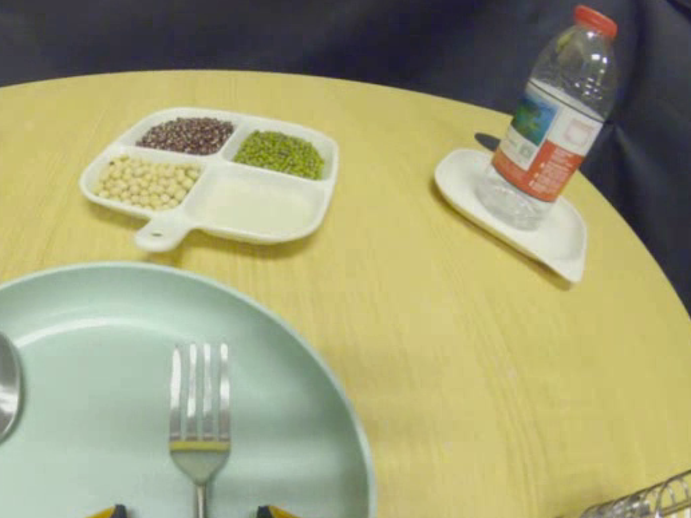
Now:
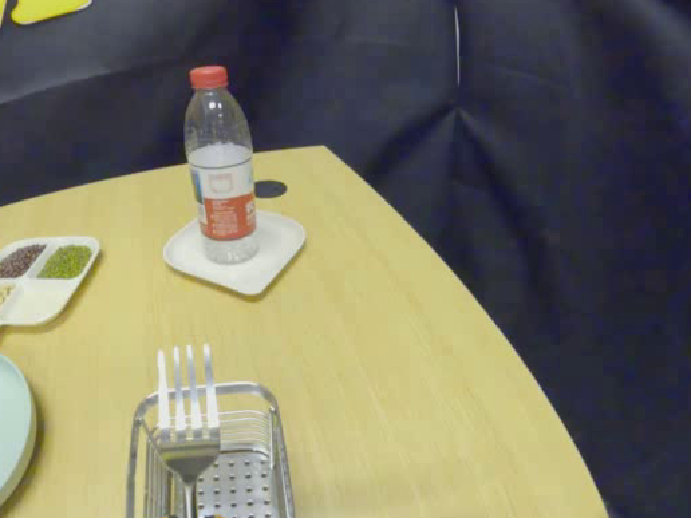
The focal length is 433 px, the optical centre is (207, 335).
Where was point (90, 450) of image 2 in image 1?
[436, 513]
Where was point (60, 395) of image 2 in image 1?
[356, 396]
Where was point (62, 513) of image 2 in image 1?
out of view
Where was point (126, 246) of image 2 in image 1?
[359, 159]
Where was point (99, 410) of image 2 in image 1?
[434, 433]
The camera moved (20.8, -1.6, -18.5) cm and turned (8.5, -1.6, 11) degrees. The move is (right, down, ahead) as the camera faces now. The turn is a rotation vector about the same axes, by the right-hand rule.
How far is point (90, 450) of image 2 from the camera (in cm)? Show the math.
In image 1: (436, 513)
Lens distortion: too large to triangulate
Estimated depth ≈ 31.7 cm
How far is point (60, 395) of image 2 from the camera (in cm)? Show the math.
In image 1: (356, 396)
Lens distortion: too large to triangulate
Estimated depth ≈ 36.1 cm
